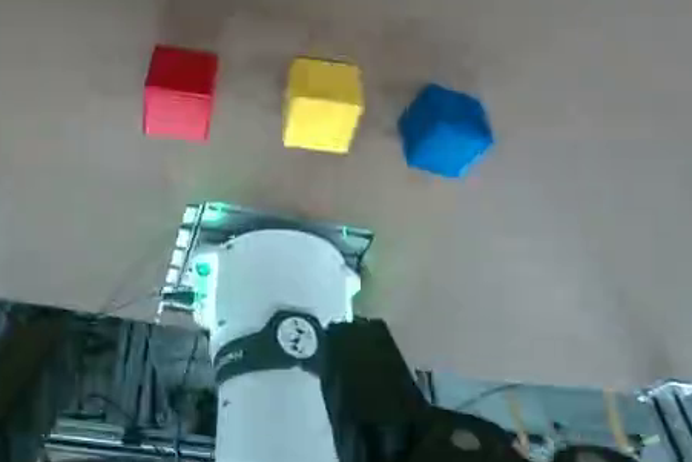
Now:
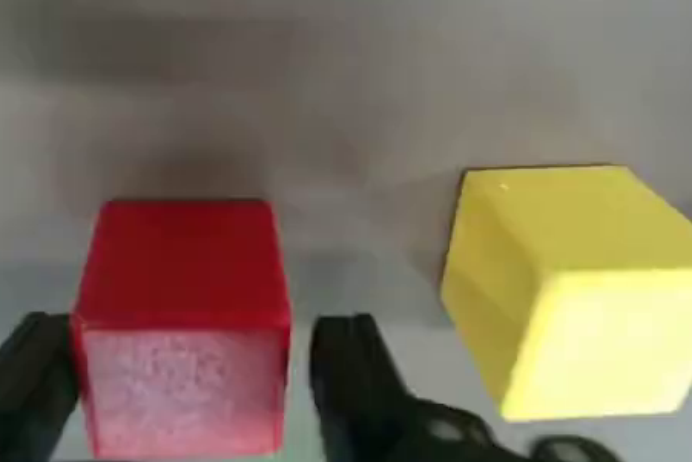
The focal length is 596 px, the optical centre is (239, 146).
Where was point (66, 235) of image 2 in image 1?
[138, 52]
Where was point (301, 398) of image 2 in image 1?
[222, 133]
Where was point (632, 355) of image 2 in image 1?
[324, 127]
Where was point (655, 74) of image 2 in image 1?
[370, 32]
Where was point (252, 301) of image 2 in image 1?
[201, 87]
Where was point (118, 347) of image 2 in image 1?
[158, 93]
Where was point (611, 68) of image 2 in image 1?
[352, 27]
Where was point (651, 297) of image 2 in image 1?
[328, 109]
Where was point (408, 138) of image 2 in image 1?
[273, 39]
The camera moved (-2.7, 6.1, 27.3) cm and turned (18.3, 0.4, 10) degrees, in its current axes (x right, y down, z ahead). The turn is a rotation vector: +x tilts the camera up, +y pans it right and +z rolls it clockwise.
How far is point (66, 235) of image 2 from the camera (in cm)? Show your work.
In image 1: (138, 52)
Lens distortion: small
Corrected for the turn = (138, 52) rotated by (-18.3, -0.4, -10) degrees = (135, 263)
Shift in x = 135 - 66 = 69 px
Pixels from centre = 135 - 239 = -104 px
Depth = (focal length * move right - pixels from centre * move ahead) / shift = (596 * (-2.7) - (-104) * 27.3) / 69 = (-1609.2 - (-2839.2)) / 69 = 1230 / 69 = 17.8 cm
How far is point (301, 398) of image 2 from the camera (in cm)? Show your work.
In image 1: (222, 133)
Lens distortion: small
Corrected for the turn = (222, 133) rotated by (-18.3, -0.4, -10) degrees = (232, 332)
Shift in x = 232 - 301 = -69 px
Pixels from centre = 232 - 239 = -7 px
Depth = (focal length * move right - pixels from centre * move ahead) / shift = (596 * (-2.7) - (-7) * 27.3) / (-69) = (-1609.2 - (-191.1)) / (-69) = -1418.1 / (-69) = 20.6 cm
